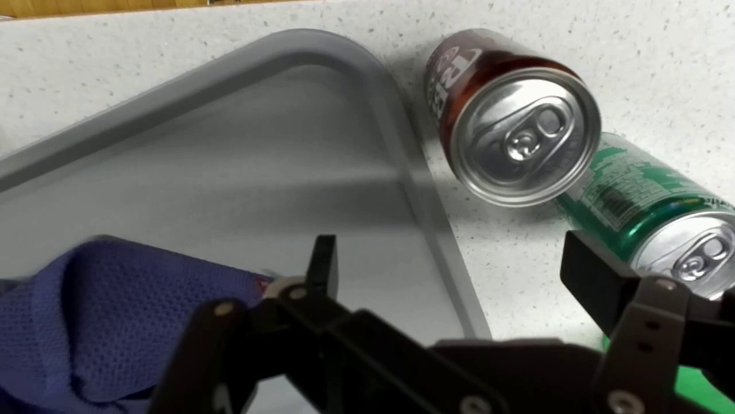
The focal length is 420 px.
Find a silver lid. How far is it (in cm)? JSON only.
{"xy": [526, 127], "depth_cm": 15.1}
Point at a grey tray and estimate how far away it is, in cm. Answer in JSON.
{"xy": [259, 156], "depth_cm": 26.9}
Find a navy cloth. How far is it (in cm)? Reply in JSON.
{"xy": [95, 317], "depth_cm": 28.4}
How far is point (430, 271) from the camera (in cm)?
31.0
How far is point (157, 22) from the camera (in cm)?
23.3
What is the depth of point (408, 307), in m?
0.33
